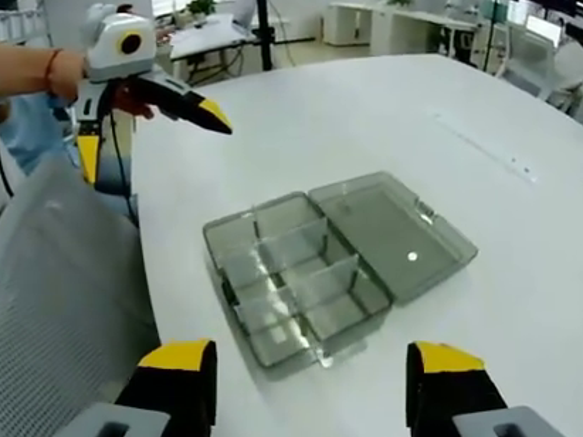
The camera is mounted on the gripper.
how far is it the spot at pixel (x=287, y=107) to the spot at pixel (x=395, y=92)
Measure in cm. No need to be exact. Answer: 28 centimetres
The spot at pixel (x=447, y=362) is how far from the camera? Measure in cm. No need to be exact. Answer: 8 centimetres
distance from camera to the spot at pixel (x=224, y=21)? Measure in cm. No need to be exact. Answer: 235 centimetres
Estimate the distance from the camera to the spot at pixel (x=395, y=92). Measure in cm. No need to be exact. Answer: 66 centimetres
Does the spot at pixel (x=287, y=107) sit beyond the 38 centimetres mark from the camera? Answer: yes
